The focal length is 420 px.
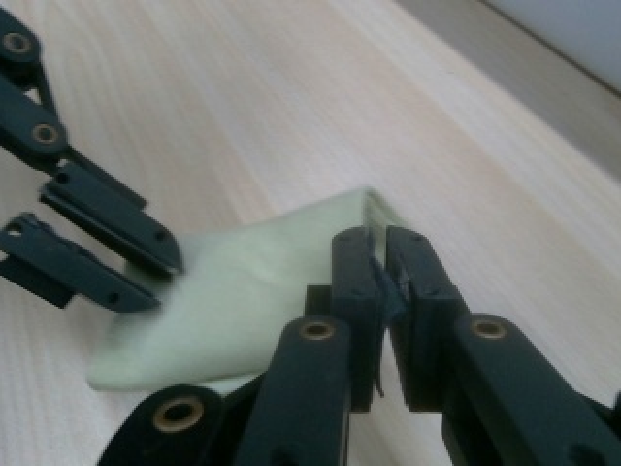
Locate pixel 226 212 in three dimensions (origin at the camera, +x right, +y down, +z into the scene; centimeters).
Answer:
(-3.2, -0.8, 16.4)

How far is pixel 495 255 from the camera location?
139 mm

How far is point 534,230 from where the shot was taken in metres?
0.141

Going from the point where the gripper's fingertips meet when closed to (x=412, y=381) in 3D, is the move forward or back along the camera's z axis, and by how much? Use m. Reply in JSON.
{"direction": "back", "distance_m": 0.041}

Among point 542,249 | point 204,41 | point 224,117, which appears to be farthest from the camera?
point 204,41

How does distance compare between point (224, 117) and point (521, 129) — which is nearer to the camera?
point (521, 129)

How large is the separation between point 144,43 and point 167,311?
0.155 metres

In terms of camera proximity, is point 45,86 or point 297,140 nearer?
point 45,86

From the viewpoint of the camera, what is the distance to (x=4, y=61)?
0.353 feet

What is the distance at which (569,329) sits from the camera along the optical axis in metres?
0.125

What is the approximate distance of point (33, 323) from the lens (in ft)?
0.505

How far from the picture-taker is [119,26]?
0.227 metres

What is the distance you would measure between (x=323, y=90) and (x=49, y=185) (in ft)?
0.379

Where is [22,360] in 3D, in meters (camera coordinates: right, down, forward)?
(-0.097, 0.043, 0.148)

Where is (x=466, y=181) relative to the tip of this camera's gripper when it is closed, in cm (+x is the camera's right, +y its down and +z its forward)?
(4.2, -2.6, 4.3)

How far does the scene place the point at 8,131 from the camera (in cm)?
10.7

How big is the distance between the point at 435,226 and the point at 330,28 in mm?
118

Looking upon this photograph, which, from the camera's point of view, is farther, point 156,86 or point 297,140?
point 156,86

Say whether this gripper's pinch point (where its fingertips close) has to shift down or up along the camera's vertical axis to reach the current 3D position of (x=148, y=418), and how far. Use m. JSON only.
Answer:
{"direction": "down", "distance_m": 0.017}

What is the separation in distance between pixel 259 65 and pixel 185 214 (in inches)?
3.25

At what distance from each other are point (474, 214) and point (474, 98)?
0.185 ft

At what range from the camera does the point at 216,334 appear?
4.31 inches

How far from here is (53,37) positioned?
23.0 centimetres

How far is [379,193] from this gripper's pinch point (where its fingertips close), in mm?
50

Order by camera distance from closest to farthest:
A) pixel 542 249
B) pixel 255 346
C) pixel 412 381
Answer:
1. pixel 412 381
2. pixel 255 346
3. pixel 542 249

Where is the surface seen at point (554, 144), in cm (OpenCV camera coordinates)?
(9.4, -3.4, 15.6)

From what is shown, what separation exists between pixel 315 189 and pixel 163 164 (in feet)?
0.217
